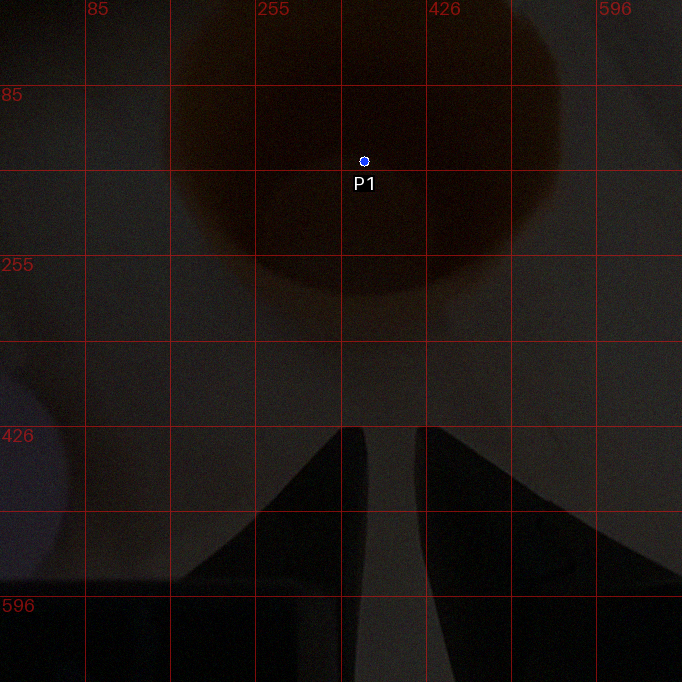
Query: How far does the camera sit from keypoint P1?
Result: 230 mm
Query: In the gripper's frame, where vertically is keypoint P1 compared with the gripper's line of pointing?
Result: Up: 39 mm
